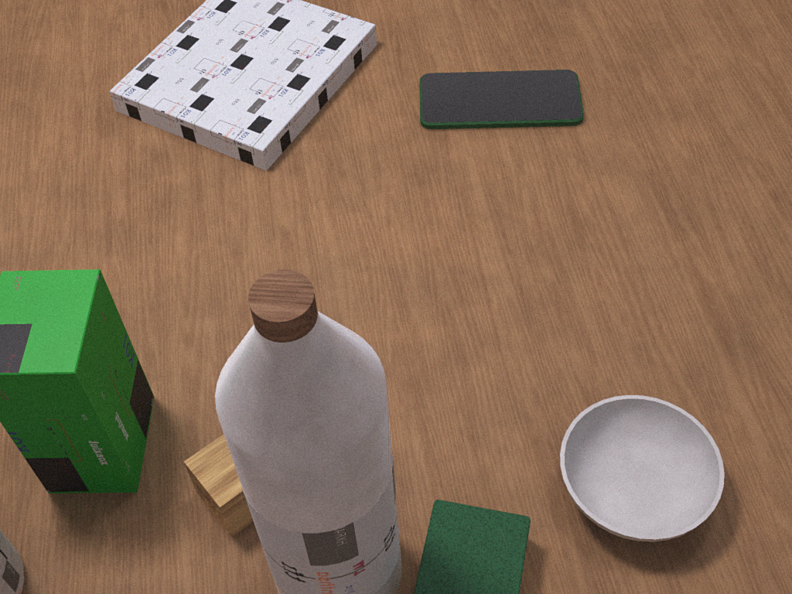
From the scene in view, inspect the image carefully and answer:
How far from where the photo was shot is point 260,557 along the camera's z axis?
0.714 meters

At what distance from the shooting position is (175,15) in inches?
43.12

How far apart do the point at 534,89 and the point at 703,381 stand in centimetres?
35.0

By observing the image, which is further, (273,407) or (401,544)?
(401,544)

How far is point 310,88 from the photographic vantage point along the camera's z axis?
0.974 m

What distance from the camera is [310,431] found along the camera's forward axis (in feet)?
1.604

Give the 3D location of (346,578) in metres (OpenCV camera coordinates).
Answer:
(-0.030, 0.169, 0.612)

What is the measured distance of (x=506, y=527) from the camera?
68.6 centimetres

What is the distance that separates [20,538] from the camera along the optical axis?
73.0 cm

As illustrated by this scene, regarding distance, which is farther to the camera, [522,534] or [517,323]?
[517,323]

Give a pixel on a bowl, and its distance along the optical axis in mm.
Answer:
[641, 468], 741 mm

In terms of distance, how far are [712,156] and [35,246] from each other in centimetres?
61.6

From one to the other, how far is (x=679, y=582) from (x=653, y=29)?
59.6cm

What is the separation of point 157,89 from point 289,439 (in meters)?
0.589

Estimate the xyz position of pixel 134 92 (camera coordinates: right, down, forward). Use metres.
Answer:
(-0.251, -0.197, 0.981)

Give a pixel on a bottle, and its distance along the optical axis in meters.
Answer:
[312,444], 0.492 meters

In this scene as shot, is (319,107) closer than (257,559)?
No

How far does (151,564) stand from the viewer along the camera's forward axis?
2.342 ft

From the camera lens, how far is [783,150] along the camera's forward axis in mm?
937
